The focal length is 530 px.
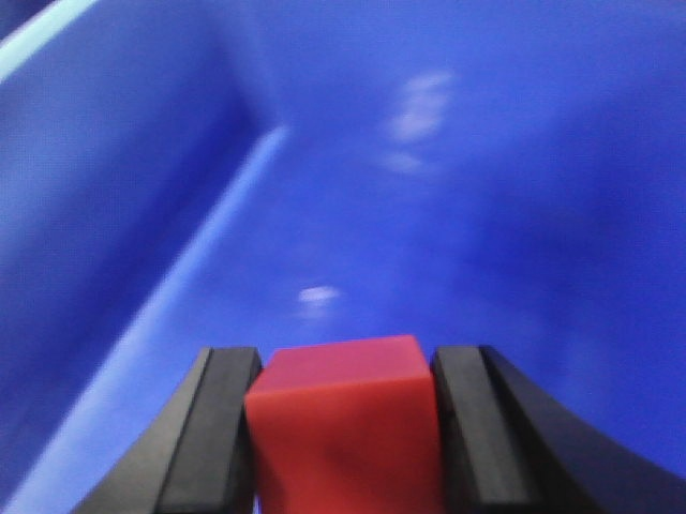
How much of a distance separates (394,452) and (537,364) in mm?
267

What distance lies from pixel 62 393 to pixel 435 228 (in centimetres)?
26.6

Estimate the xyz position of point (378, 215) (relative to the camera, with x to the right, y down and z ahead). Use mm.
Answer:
(28, -18, 403)

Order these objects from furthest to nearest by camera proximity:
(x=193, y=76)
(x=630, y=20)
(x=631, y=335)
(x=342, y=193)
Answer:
(x=342, y=193)
(x=193, y=76)
(x=631, y=335)
(x=630, y=20)

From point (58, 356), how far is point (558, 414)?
0.309 metres

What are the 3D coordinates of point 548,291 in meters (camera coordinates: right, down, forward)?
(0.140, 0.036, 0.363)

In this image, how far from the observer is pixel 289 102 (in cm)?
43.3

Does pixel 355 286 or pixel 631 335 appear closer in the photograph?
pixel 631 335

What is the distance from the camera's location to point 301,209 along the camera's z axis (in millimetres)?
406

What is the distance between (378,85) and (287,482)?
0.333m

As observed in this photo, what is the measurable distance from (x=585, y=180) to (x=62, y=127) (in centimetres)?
32.9

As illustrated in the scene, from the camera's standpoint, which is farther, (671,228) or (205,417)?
(671,228)

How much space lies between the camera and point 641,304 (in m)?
0.323

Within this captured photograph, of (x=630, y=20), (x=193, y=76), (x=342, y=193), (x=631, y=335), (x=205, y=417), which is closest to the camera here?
(x=205, y=417)

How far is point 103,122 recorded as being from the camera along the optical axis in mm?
293

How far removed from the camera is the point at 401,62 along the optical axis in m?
0.367

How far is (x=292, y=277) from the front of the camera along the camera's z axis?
1.215ft

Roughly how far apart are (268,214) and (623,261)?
0.814 ft

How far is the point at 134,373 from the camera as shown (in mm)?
327

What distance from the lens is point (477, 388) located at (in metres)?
0.097

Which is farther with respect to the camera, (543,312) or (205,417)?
(543,312)

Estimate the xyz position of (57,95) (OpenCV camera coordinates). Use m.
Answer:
(-0.139, -0.070, 0.261)

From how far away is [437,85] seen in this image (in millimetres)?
368
